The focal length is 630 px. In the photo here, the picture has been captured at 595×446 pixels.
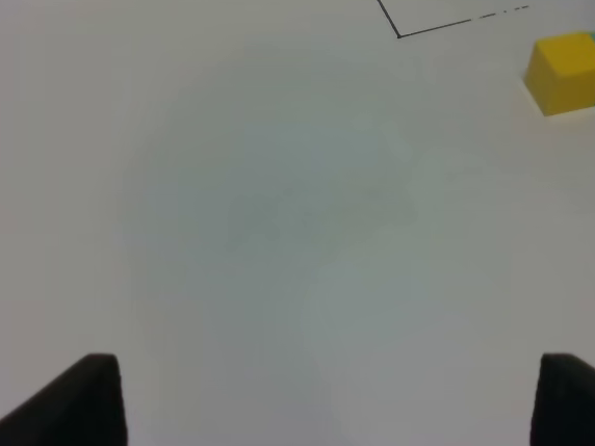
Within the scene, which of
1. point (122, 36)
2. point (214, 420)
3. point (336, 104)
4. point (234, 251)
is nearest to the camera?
point (214, 420)

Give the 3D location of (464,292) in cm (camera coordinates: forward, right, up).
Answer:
(29.9, 7.9, -3.3)

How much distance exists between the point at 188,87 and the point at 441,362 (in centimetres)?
24.4

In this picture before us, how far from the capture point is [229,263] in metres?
0.321

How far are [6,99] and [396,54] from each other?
0.259m

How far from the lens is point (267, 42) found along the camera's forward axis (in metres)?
0.441

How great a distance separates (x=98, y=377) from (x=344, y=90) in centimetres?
32.4

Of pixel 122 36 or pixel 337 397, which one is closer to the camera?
pixel 337 397

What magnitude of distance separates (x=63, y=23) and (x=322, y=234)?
286 mm

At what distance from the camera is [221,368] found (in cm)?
28.5

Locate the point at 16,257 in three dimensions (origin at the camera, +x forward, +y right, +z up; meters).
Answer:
(0.336, -0.147, -0.018)

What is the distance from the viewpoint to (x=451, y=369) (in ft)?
0.901

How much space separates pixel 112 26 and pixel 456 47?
0.248m

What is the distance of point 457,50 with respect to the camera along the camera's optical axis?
16.40 inches

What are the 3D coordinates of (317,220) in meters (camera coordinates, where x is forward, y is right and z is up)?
(0.334, 0.011, 0.001)

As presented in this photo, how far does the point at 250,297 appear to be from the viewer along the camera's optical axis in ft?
1.008

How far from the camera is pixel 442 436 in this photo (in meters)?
0.257

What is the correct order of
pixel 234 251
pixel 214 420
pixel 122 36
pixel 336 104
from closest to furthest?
pixel 214 420 → pixel 234 251 → pixel 336 104 → pixel 122 36

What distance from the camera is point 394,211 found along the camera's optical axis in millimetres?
333

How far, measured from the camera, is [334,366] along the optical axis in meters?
0.280

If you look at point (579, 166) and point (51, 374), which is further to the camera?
point (579, 166)

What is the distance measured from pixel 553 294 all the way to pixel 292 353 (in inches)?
4.88

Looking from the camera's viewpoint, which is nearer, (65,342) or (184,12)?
(65,342)
